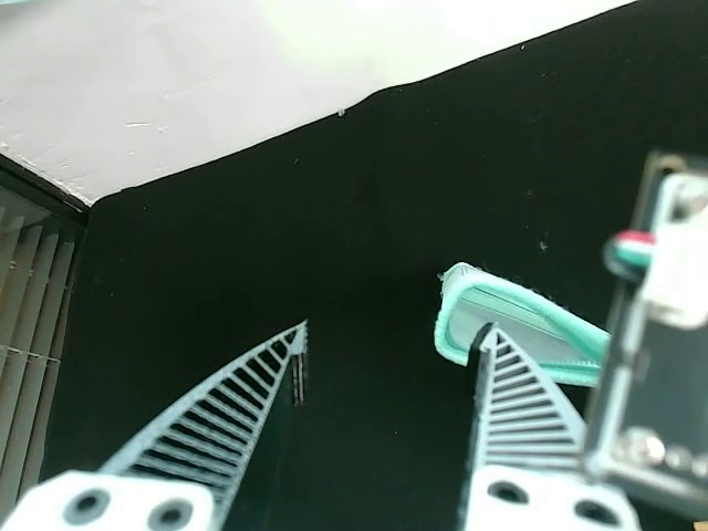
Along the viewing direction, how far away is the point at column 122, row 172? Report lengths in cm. 56.7 cm.
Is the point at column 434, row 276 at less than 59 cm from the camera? Yes.
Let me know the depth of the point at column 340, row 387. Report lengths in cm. 38.2 cm.
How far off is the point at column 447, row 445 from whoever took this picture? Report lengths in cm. 34.0 cm.
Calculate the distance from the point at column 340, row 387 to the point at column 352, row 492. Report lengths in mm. 72 mm.
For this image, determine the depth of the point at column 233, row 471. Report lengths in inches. 3.4 in.
